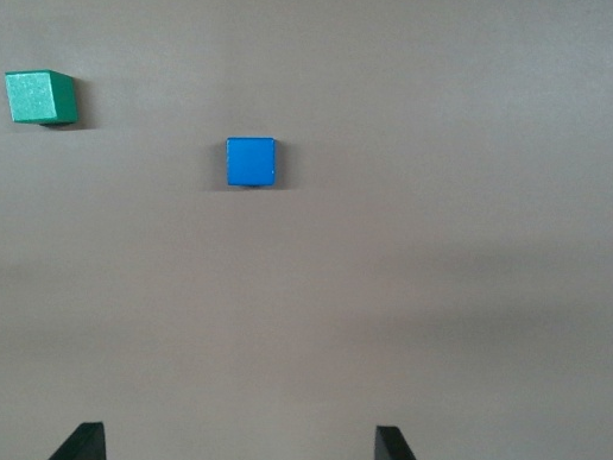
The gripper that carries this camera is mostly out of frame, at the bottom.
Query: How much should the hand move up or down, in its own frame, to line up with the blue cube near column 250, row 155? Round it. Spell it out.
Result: up fourteen centimetres
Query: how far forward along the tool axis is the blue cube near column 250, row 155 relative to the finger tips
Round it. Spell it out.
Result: thirty-four centimetres
